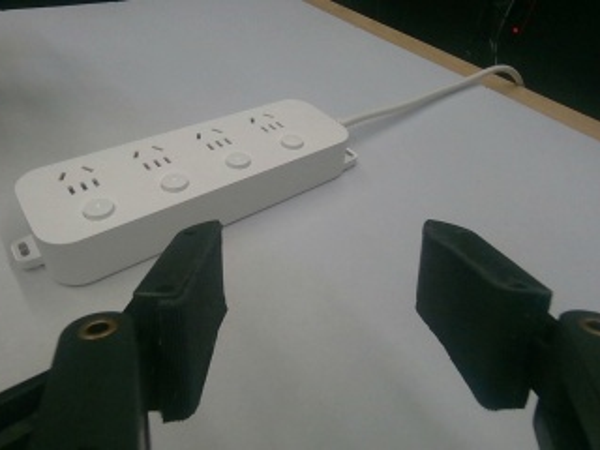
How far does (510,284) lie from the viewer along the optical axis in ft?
0.241

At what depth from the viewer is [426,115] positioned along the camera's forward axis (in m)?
0.386

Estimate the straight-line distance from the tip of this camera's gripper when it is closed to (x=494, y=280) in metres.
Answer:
0.050

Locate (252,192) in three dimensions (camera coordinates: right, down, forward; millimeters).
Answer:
(-29, -20, 246)

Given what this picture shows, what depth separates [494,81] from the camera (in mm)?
465

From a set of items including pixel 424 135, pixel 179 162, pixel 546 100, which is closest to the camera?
pixel 179 162

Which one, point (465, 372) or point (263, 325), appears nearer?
point (465, 372)

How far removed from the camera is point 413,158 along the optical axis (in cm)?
33.2

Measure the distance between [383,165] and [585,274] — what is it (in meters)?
0.149

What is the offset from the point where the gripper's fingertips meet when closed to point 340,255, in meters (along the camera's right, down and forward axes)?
(0.021, 0.012, 0.133)

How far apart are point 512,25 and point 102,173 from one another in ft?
6.859

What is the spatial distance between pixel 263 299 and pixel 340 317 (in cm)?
4.1

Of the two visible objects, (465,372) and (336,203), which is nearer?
(465,372)

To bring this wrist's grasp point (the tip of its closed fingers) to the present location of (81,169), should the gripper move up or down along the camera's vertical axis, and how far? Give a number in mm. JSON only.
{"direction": "up", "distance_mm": 37}

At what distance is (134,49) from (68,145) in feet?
0.588

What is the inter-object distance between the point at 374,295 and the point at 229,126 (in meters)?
0.145

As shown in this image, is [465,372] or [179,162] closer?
[465,372]

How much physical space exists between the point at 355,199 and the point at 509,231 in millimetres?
105

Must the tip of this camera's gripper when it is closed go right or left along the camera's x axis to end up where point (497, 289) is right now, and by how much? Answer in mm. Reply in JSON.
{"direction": "right", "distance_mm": 32}

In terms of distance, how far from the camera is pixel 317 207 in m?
0.274

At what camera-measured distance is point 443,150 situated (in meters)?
0.345

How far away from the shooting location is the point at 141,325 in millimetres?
69

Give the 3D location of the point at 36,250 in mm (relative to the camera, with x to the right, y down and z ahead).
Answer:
(-137, 13, 205)

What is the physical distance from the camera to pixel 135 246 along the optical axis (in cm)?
21.0

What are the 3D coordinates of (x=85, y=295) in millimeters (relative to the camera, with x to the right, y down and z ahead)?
(-109, 36, 200)

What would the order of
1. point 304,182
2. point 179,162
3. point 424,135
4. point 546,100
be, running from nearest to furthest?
point 179,162 → point 304,182 → point 424,135 → point 546,100

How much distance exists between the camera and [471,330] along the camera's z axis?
0.265ft
